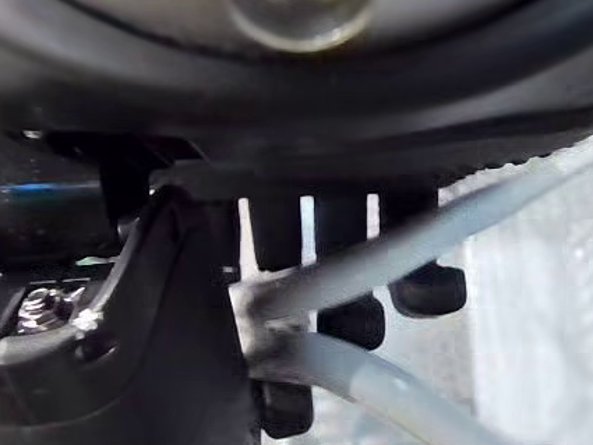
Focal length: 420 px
**Compute the depth of the spot at column 91, row 122 in camera coordinates. A rough figure will do.**
About 51 mm

**Please verify whether the lens is less than 40 mm from the spot at column 447, row 142. Write 1 for yes and 0 for no.**
0

**what is distance of the spot at column 286, row 368 to the camera
A rough figure will do.**
About 102 mm

